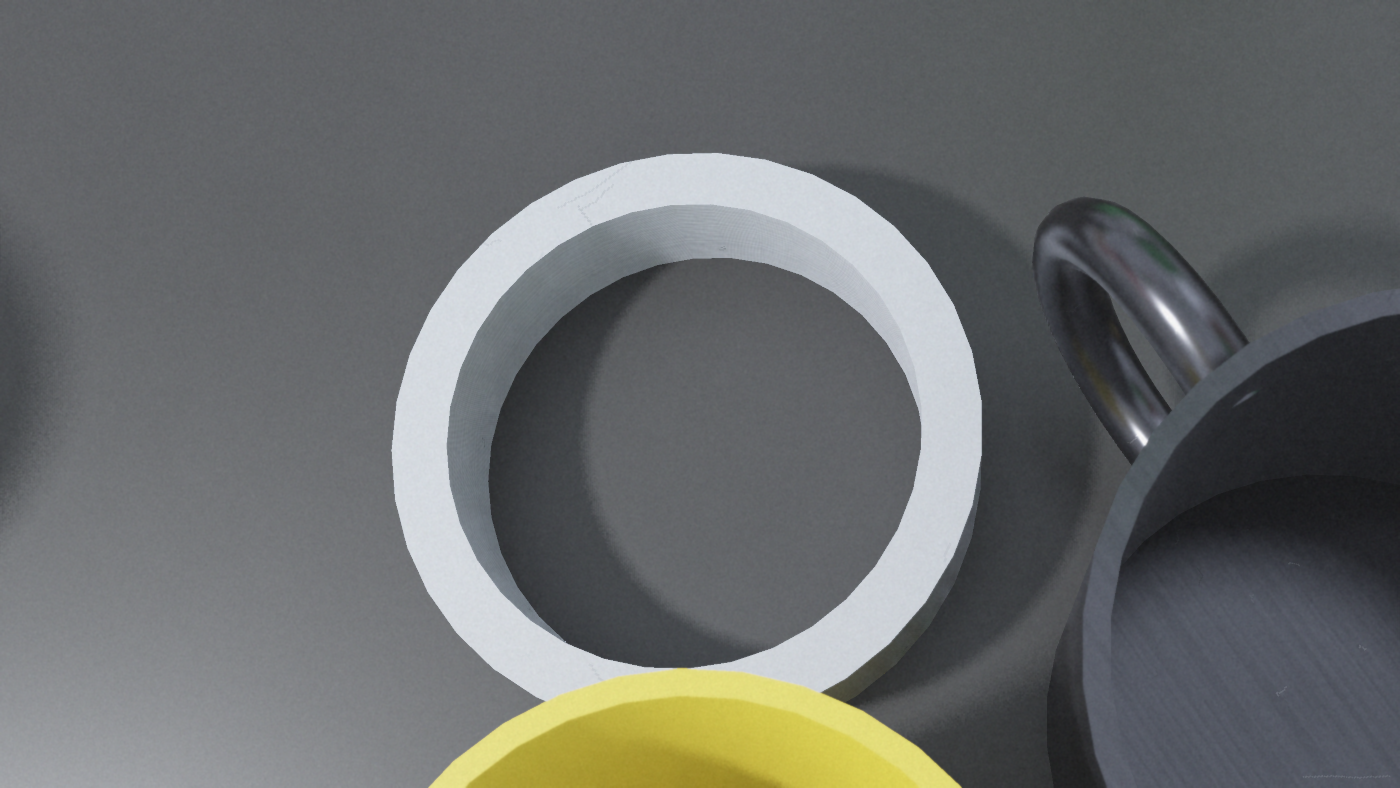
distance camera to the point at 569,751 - 188 millimetres
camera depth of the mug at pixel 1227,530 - 256 millimetres
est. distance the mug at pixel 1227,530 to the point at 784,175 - 91 millimetres
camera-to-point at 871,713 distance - 260 millimetres
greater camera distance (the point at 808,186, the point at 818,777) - The point at 808,186
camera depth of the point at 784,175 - 264 millimetres
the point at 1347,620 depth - 249 millimetres
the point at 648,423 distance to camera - 280 millimetres
